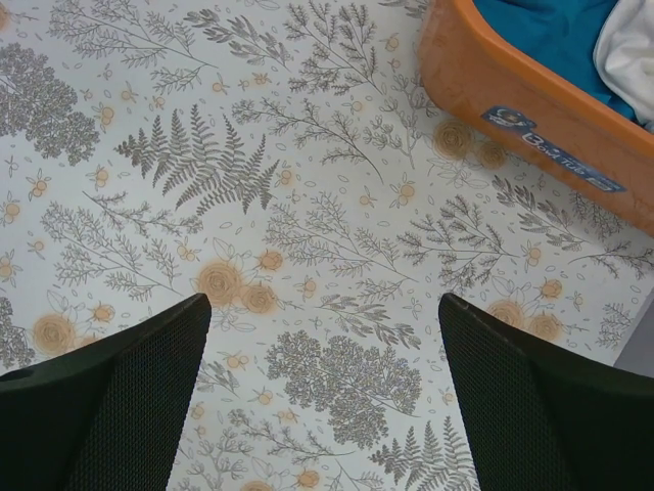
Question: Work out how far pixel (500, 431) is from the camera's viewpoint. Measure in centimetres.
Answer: 9.8 centimetres.

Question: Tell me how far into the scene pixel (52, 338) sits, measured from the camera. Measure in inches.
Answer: 15.4 inches.

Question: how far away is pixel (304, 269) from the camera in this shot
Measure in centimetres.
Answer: 38.9 centimetres.

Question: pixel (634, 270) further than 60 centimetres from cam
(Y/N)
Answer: N.

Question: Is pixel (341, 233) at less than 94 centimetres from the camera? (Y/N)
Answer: Y.

